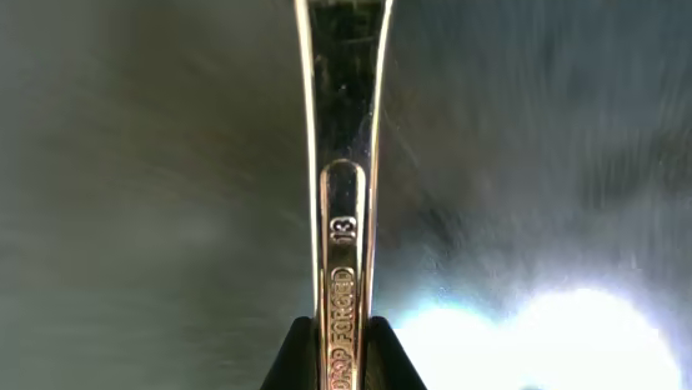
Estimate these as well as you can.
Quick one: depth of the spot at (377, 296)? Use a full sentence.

From the viewpoint of this photo, the spot at (377, 296) is 27.2 cm away.

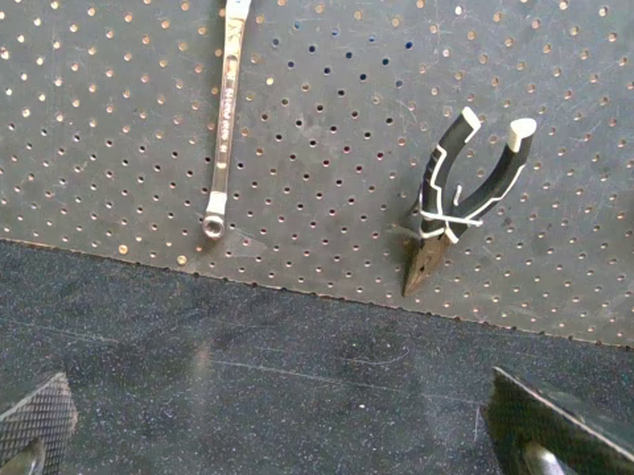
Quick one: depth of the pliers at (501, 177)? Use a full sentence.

From the viewpoint of this photo, the pliers at (501, 177) is 29.4 cm away.

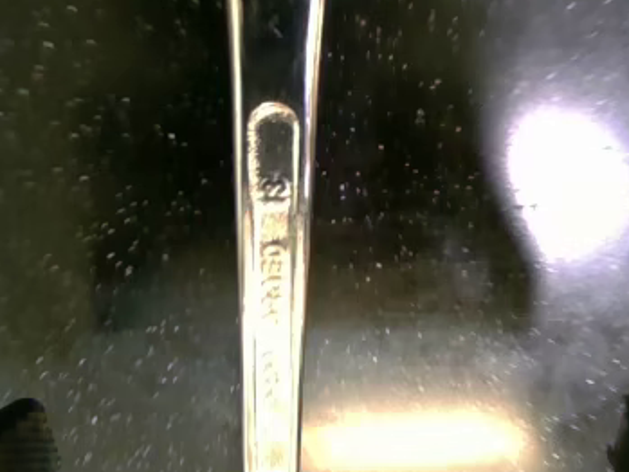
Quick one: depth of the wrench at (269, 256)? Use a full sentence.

From the viewpoint of this photo, the wrench at (269, 256) is 10.7 cm away.

